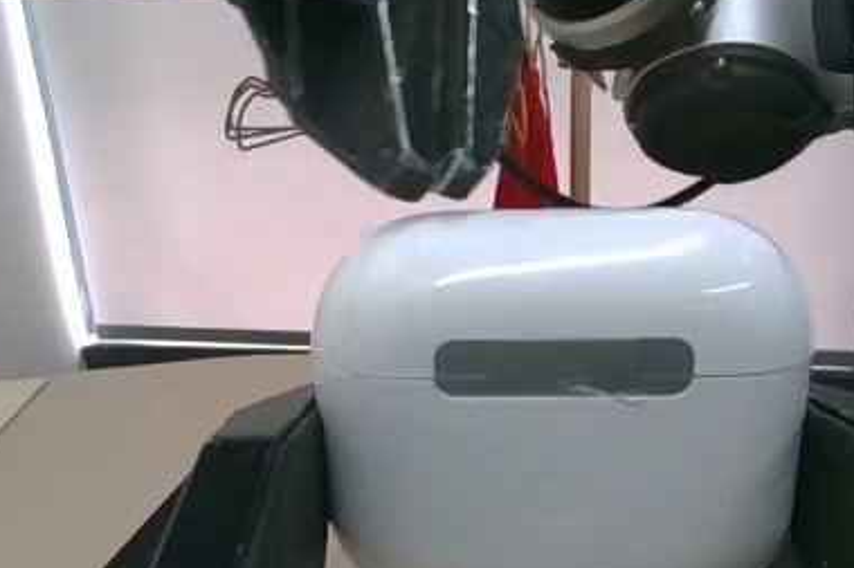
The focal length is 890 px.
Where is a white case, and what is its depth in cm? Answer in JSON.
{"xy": [565, 391], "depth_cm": 8.6}
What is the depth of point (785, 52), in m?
0.275
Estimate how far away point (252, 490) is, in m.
0.077
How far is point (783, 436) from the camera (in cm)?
8.8
